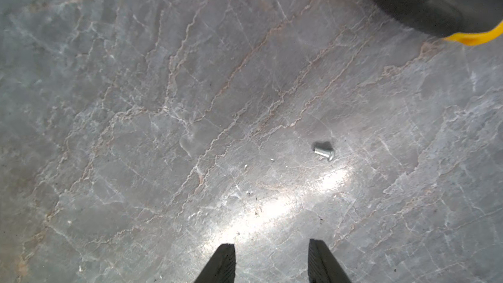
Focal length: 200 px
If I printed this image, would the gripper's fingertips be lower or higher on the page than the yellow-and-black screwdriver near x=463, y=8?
Lower.

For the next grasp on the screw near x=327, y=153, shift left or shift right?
Right.

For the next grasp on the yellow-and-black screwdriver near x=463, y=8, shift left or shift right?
Right.

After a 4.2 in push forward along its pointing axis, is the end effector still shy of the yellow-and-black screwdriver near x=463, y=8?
No.

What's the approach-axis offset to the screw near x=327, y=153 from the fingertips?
Approx. 5.9 cm.

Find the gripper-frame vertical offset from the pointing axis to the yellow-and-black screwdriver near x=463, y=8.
Up 10.0 cm.

